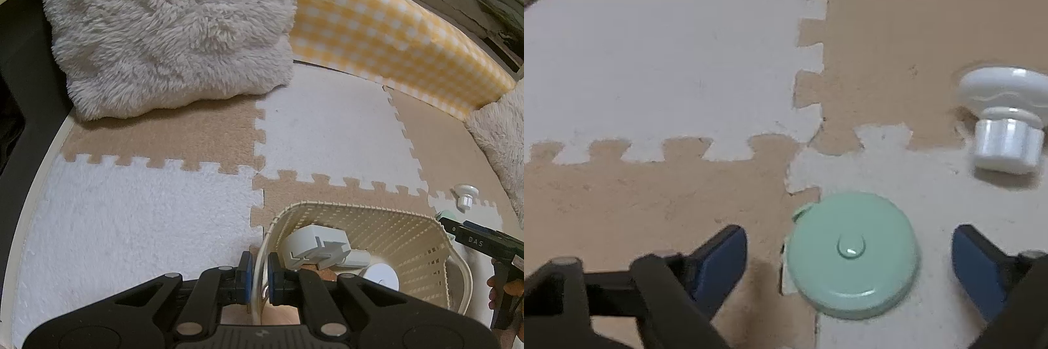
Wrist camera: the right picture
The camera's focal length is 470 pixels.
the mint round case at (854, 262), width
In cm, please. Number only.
5.0
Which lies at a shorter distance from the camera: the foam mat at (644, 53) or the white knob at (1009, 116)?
white knob
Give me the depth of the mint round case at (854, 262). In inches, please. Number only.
6.5
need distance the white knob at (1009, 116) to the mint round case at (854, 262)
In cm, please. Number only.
8.4
